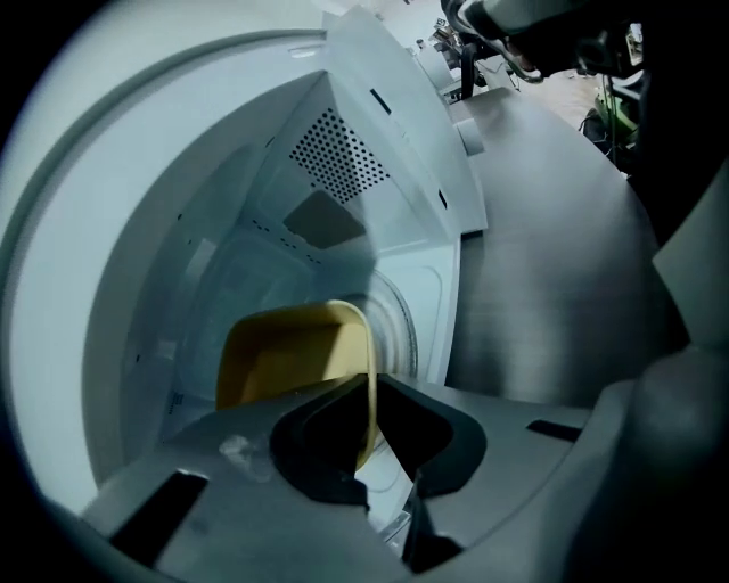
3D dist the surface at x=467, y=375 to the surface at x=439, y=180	0.183 m.
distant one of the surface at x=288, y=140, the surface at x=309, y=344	The surface at x=309, y=344.
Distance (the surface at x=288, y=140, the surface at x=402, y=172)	0.091 m.
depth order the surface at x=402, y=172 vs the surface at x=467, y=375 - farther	The surface at x=467, y=375.
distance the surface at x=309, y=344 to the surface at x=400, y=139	0.179 m.
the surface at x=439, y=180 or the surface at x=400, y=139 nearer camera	The surface at x=400, y=139.
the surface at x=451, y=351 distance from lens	0.160 m.
